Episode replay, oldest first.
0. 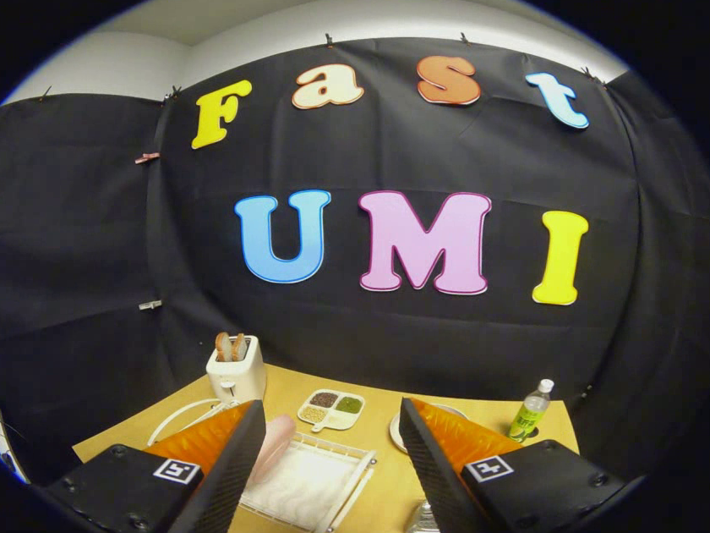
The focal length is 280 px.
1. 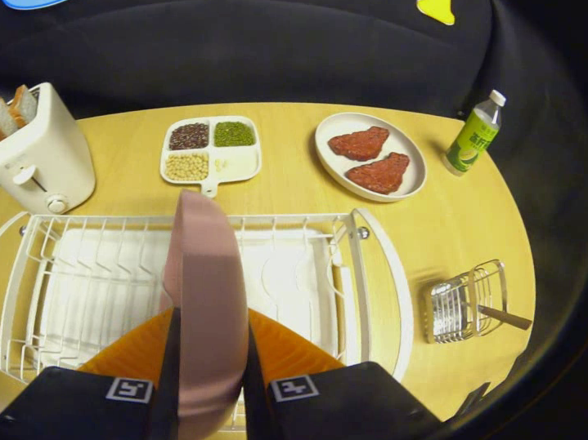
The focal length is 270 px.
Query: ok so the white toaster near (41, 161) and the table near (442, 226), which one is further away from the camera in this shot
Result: the table
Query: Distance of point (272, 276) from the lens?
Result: 31.5 centimetres
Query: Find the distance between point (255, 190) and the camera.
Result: 37.8 centimetres
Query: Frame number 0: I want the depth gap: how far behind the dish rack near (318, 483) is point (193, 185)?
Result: 50.4 centimetres
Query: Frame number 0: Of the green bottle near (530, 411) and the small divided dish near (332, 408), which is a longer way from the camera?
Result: the small divided dish
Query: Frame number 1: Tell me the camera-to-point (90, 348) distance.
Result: 21.8 centimetres
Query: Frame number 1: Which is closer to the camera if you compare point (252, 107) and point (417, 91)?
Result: point (252, 107)
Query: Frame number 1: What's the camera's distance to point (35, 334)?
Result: 19.8 centimetres
